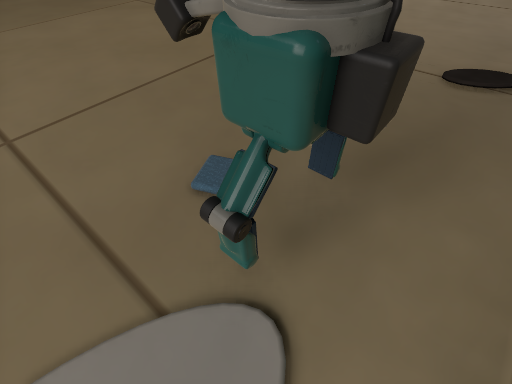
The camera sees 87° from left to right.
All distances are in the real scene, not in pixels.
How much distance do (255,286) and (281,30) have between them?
163 millimetres

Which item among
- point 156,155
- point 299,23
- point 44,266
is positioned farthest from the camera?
point 156,155

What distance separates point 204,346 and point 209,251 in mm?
71

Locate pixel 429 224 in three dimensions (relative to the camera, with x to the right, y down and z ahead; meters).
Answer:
(0.149, 0.028, 0.231)

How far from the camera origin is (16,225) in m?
0.24

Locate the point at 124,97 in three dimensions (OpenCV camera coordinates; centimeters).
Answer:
(-19.4, -13.9, 39.5)

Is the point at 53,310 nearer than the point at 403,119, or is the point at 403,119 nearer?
the point at 53,310

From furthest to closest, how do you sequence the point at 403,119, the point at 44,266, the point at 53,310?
the point at 403,119, the point at 44,266, the point at 53,310

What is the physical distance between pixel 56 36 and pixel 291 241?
2.325 ft

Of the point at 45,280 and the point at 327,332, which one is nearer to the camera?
the point at 327,332

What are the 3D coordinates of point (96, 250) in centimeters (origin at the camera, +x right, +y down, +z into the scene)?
(-13.1, 4.8, 22.0)

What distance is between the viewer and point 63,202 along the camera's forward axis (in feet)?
0.84

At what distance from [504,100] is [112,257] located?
0.51 meters

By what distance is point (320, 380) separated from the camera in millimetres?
157

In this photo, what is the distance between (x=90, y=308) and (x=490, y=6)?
1029mm

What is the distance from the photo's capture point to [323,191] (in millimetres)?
259

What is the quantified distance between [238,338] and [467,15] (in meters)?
0.86

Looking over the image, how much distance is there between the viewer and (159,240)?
0.23 metres

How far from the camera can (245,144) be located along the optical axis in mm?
312

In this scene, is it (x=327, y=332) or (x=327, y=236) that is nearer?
(x=327, y=332)

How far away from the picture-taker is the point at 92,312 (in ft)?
0.61

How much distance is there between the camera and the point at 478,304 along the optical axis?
0.606 feet

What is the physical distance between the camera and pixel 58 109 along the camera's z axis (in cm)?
37.5
